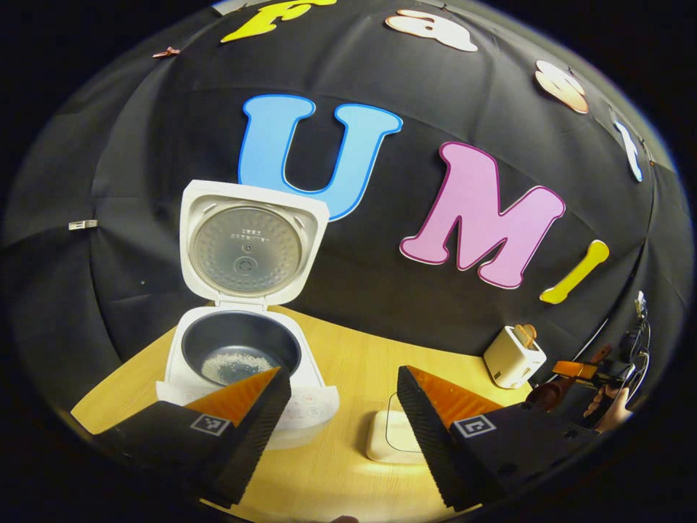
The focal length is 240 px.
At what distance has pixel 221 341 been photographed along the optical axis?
38.7 cm

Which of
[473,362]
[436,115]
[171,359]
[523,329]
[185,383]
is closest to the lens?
[185,383]

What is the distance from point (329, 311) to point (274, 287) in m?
0.260

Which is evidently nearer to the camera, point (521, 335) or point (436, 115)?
point (436, 115)

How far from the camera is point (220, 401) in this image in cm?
8.5

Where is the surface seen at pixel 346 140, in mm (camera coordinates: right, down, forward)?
(-3, -265, 394)

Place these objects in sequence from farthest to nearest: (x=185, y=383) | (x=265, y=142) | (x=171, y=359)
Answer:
(x=265, y=142) → (x=171, y=359) → (x=185, y=383)

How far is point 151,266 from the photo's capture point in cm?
53.7

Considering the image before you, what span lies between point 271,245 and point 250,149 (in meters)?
0.257

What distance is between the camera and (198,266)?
342 mm

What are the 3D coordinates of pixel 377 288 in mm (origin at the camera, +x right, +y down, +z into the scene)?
(73, 75, 571)

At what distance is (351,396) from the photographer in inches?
17.46

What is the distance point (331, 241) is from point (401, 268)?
0.570 feet

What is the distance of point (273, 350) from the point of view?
0.416m

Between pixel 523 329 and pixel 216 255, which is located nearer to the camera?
pixel 216 255

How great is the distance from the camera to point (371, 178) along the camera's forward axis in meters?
0.429

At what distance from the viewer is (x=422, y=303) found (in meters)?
0.581

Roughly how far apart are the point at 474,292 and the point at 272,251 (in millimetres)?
492

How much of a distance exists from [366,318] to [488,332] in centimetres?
40.5

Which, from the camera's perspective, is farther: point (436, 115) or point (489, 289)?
point (489, 289)

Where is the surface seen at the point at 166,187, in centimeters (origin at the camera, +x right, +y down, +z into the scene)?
(-49.6, -23.6, 46.4)

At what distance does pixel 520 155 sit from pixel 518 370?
2.183 ft

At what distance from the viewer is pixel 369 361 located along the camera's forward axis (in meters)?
0.581
